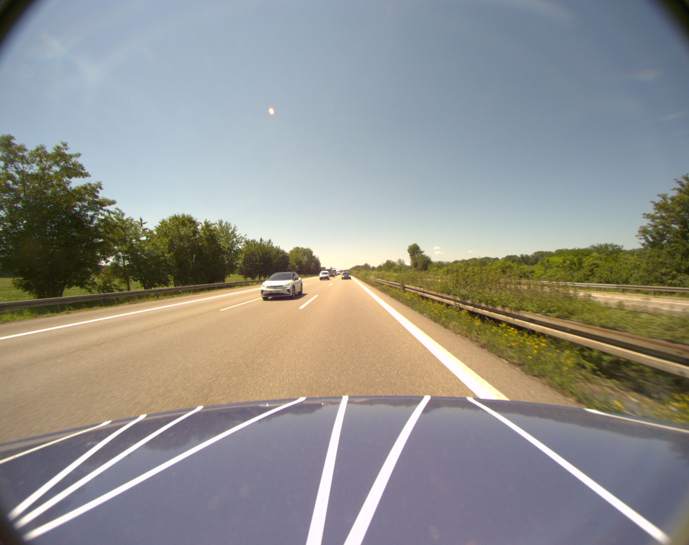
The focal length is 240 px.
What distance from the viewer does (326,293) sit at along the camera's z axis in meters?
18.4

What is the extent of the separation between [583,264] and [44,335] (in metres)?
40.4

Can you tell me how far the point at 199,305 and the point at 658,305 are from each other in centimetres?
2523

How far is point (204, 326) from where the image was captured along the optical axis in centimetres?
787

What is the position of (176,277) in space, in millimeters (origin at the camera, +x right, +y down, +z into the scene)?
(-17370, 263, 24750)

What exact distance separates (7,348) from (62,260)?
12.4 metres

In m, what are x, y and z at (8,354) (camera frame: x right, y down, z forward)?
(-7.77, 1.83, 5.57)

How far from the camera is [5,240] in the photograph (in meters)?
14.4

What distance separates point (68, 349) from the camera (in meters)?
5.88

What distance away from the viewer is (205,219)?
30276 mm

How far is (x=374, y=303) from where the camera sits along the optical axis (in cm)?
1183

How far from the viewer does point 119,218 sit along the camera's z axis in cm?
2150

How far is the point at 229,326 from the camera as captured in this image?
780 centimetres

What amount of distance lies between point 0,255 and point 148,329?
46.2 feet

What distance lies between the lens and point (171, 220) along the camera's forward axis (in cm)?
2938

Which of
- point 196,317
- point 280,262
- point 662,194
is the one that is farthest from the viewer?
point 280,262

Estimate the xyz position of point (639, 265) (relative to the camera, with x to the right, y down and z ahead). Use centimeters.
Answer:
(2614, -85, 2153)

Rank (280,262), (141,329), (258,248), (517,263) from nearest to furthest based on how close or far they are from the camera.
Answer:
(141,329) < (517,263) < (258,248) < (280,262)

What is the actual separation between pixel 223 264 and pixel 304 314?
28.3 m

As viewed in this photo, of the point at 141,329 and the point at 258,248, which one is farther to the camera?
the point at 258,248

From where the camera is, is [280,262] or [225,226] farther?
[280,262]

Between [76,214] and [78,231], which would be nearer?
[78,231]

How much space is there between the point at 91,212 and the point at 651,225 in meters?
44.9
